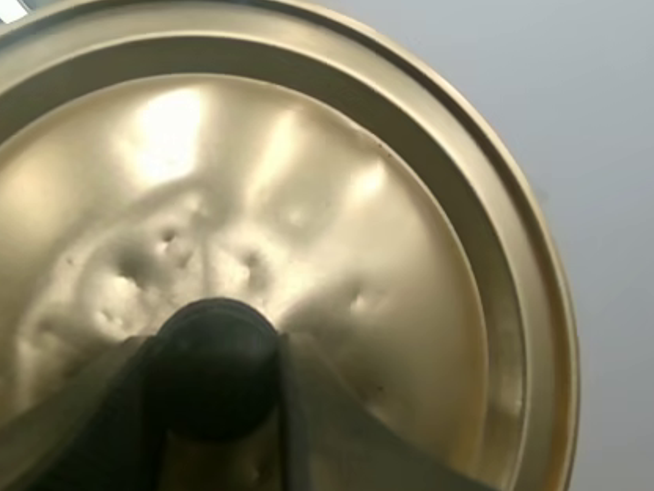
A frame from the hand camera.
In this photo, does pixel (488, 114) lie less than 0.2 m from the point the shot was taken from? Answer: No.
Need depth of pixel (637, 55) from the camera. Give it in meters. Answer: Approximately 0.420 m.
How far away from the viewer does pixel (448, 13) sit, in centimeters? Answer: Approximately 40.2 cm.
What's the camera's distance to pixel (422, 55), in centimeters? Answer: Approximately 40.0 cm.
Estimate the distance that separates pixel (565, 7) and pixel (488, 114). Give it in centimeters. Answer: Approximately 9.2 cm.
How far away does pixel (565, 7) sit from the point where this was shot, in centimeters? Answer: Approximately 41.3 cm.
